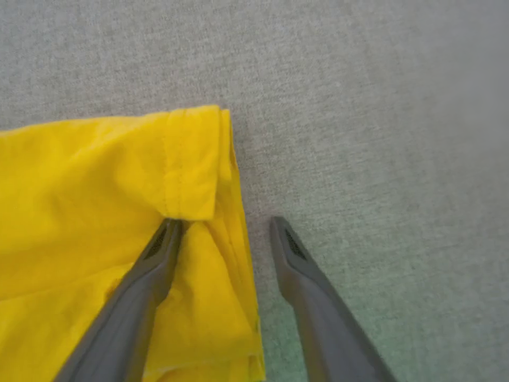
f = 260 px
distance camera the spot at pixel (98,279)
8.6cm

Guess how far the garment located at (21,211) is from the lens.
7.9cm

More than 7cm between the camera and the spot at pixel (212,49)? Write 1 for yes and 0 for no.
1

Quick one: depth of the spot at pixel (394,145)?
10.4cm

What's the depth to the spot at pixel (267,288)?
9.5cm

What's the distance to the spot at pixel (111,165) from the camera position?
8.0cm

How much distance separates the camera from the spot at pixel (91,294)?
8.4cm

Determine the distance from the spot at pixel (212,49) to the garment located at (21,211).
9.5cm

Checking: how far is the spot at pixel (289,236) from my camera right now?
9.2cm

